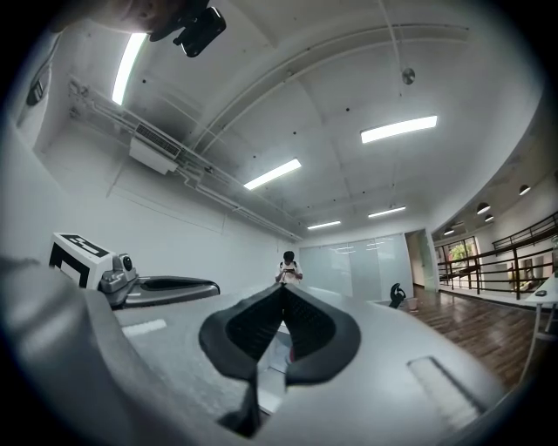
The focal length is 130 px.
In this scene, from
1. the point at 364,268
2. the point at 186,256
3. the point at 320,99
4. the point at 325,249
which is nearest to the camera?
the point at 320,99

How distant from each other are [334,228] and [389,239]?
2.05 metres

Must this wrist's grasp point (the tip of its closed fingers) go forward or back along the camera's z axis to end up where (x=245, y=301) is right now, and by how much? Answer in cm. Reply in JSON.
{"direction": "back", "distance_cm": 3.7}

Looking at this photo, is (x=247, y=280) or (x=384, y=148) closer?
(x=384, y=148)

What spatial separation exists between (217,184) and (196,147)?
91.8cm

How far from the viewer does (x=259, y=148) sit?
2419 millimetres

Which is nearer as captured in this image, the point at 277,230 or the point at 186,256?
the point at 186,256

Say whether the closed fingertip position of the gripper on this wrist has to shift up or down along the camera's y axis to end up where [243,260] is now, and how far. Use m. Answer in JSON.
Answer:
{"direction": "down", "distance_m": 0.985}

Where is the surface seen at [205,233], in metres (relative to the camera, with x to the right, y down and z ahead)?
(-1.647, 0.307, 2.575)

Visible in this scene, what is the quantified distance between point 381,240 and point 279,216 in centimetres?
359.6

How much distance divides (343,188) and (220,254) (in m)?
3.62

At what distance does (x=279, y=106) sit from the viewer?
1.69m

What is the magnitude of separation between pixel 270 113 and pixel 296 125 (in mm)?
472

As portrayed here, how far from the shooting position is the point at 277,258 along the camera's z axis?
4.32 m

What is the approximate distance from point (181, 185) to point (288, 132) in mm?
2399

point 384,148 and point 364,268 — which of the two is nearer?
point 384,148

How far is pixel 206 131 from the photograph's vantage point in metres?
1.68

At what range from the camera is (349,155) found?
2483 millimetres

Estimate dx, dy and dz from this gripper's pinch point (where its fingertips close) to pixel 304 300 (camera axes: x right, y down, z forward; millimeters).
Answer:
(21, 0, -30)

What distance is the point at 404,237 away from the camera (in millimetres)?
3357

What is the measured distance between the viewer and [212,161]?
2.62m

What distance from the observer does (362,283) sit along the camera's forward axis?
358.3 centimetres

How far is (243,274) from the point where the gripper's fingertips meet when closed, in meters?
3.41

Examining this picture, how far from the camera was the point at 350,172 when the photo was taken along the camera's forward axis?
9.508ft

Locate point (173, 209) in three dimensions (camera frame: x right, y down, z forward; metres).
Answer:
(-2.112, -0.196, 2.115)

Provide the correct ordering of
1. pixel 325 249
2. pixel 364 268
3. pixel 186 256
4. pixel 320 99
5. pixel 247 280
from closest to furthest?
pixel 320 99 → pixel 186 256 → pixel 247 280 → pixel 364 268 → pixel 325 249

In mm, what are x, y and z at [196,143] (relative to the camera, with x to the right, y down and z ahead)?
(-1439, -1285, 1800)
